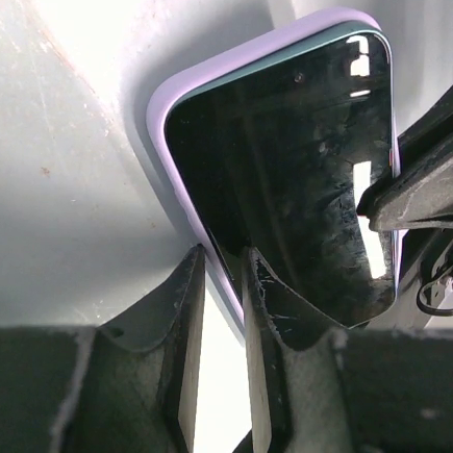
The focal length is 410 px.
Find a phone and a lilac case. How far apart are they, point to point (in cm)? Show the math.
Phone: pixel (273, 134), depth ≈ 12.7 cm
Lilac case: pixel (180, 83), depth ≈ 11.3 cm
Gap in the image plane ≈ 3.0 cm
Depth gap = 12.7 - 11.3 = 1.4 cm
Distance = √(gap in the image plane² + depth gap²) = √(3.0² + 1.4²) = 3.3 cm
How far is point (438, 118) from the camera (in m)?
0.155
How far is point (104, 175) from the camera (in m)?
0.117
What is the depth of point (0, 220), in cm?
10.1
